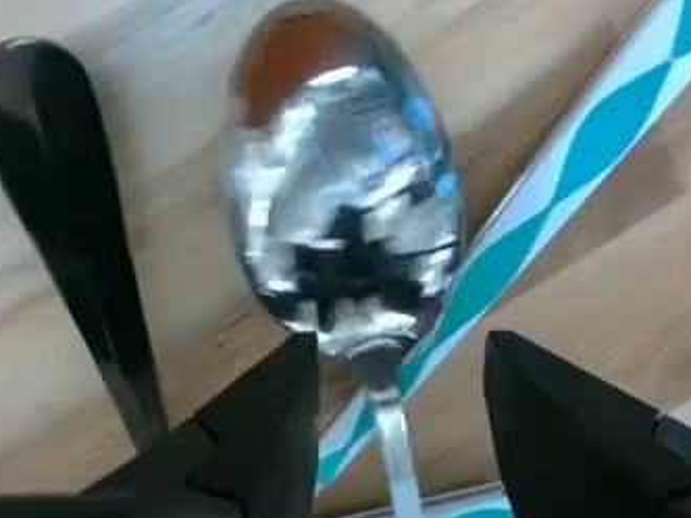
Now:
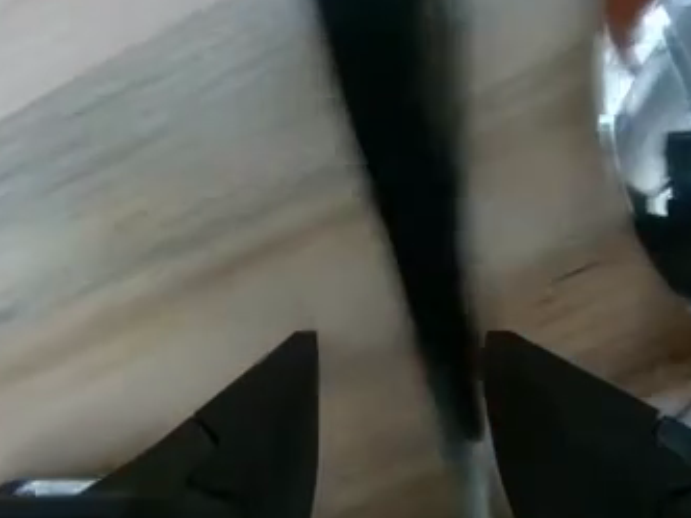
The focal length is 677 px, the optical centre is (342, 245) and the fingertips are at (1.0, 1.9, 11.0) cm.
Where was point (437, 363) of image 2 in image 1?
[147, 407]
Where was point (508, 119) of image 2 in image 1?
[171, 203]
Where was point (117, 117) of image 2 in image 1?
out of view
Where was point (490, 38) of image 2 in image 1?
[148, 139]
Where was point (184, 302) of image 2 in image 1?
out of view
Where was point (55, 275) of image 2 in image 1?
out of view
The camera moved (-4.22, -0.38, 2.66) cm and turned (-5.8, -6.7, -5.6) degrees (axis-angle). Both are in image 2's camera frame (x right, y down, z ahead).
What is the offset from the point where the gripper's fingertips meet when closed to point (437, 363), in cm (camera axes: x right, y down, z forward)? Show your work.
Match in image 1: (147, 407)
Lens distortion: small
Without the rotation = (147, 407) rotated by (5.8, 6.7, 5.6) degrees = (222, 318)
Parallax in x = 222 − 437 = -215 px
Pixels from centre = 222 − 342 = -120 px
Depth = (focal length × move right − pixels from centre × move ahead) ÷ parallax = (677 × (-4.22) − (-120) × 2.66) ÷ (-215) = (-2856.94 − (-319.2)) ÷ (-215) = -2537.74 ÷ (-215) = 11.8 cm
Right of the camera = (x − centre x) × depth ÷ focal length = (437 − 342) × 11.8 ÷ 677 = 1.7 cm
Down from the camera = (y − centre y) × depth ÷ focal length = (363 − 245) × 11.8 ÷ 677 = 2.1 cm
Offset = (right, down, depth) − fingertips = (1.7, 2.1, 11.8) − (1.0, 1.9, 11.0) = (0.7, 0.2, 0.8) cm
If I closed now, would that point be between the fingertips? maybe
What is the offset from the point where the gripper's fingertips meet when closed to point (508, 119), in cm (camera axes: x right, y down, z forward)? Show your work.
Match in image 1: (171, 203)
Lens distortion: small
Without the rotation = (171, 203) rotated by (5.8, 6.7, 5.6) degrees = (260, 123)
Parallax in x = 260 − 508 = -248 px
Pixels from centre = 260 − 342 = -82 px
Depth = (focal length × move right − pixels from centre × move ahead) ÷ parallax = (677 × (-4.22) − (-82) × 2.66) ÷ (-248) = (-2856.94 − (-218.12)) ÷ (-248) = -2638.82 ÷ (-248) = 10.6 cm
Right of the camera = (x − centre x) × depth ÷ focal length = (508 − 342) × 10.6 ÷ 677 = 2.6 cm
Down from the camera = (y − centre y) × depth ÷ focal length = (119 − 245) × 10.6 ÷ 677 = -2.0 cm
Offset = (right, down, depth) − fingertips = (2.6, -2.0, 10.6) − (1.0, 1.9, 11.0) = (1.6, -3.9, -0.4) cm
If I closed now, would that point be between the fingertips? no
